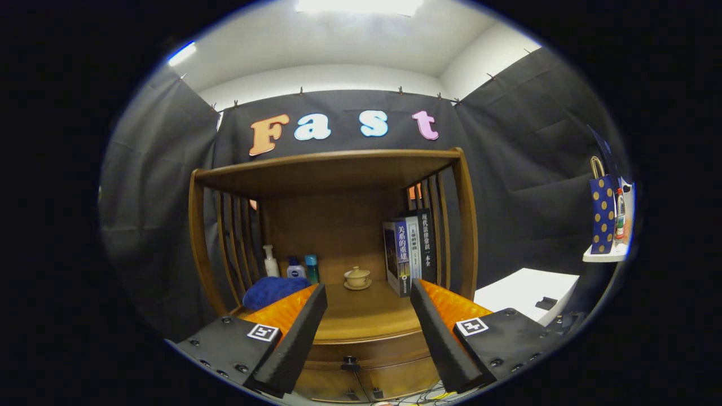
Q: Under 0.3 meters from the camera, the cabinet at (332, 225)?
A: No.
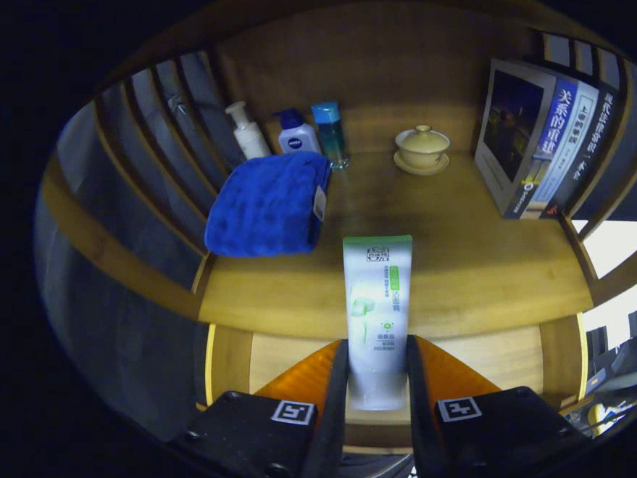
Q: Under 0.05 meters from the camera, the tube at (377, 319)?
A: No.
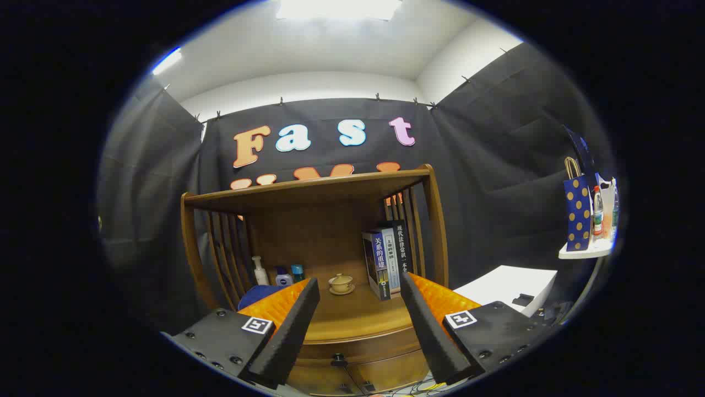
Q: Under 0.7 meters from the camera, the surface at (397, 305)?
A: Yes.
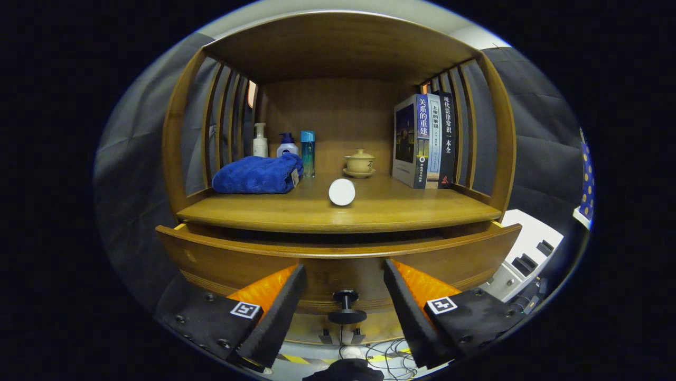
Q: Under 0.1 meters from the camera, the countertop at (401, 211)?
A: No.
